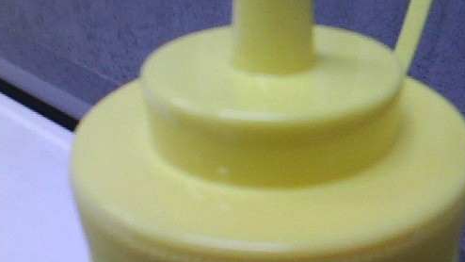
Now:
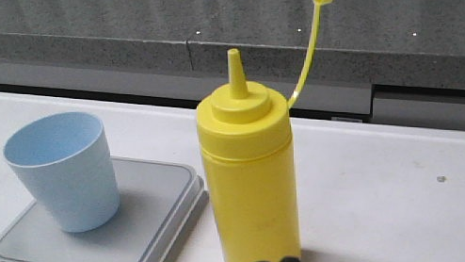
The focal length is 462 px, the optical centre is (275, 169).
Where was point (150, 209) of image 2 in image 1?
out of view
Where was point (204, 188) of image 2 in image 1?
out of view
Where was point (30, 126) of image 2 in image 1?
out of view
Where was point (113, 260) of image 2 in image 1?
out of view
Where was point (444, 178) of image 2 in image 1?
out of view
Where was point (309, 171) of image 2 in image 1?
out of view
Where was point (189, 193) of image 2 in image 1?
out of view
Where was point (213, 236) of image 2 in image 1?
out of view
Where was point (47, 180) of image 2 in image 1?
out of view
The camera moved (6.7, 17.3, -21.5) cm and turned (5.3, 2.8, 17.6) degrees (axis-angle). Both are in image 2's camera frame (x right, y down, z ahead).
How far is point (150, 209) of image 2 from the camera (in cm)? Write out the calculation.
In image 1: out of view, so can't triangulate
Depth ≈ 41.5 cm
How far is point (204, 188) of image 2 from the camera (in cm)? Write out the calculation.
In image 1: out of view, so can't triangulate
Depth ≈ 48.8 cm
